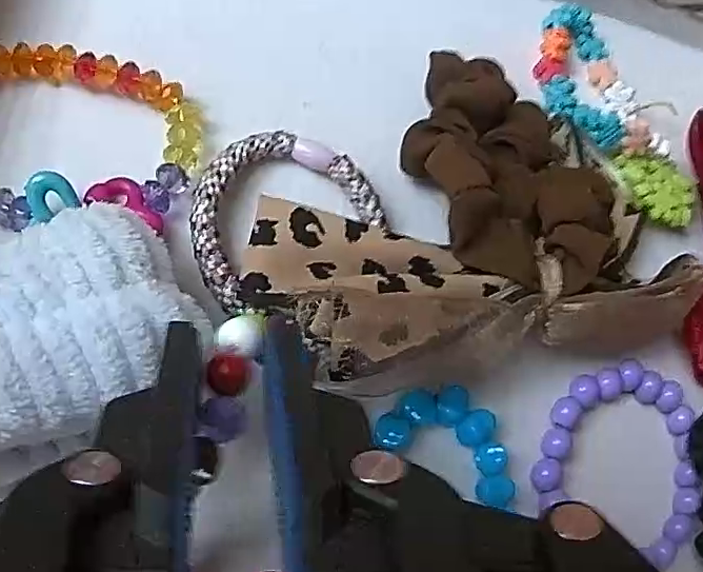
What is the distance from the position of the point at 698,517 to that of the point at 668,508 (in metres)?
0.011

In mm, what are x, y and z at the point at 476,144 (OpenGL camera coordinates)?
(34, 37, -169)

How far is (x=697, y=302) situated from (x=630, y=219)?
3.5 cm

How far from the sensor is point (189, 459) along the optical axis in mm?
84

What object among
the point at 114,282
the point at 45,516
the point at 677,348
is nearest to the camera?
the point at 45,516

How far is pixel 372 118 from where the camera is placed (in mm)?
190

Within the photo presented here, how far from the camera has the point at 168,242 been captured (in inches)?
6.36

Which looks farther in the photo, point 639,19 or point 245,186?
point 639,19

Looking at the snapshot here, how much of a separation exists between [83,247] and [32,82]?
0.071m

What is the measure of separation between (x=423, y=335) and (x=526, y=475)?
0.203 feet

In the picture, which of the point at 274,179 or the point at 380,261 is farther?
the point at 274,179

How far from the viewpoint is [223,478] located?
15.1 centimetres

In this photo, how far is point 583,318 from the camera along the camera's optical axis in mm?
158

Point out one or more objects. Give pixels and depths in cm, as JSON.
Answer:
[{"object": "white fluffy scrunchie", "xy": [15, 336], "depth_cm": 11.0}]

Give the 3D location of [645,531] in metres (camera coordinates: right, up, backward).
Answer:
(0.094, -0.078, -0.179)

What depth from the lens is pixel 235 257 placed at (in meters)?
0.166

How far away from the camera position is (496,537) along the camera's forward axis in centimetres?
7.6

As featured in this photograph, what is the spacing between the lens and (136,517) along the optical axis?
0.239ft
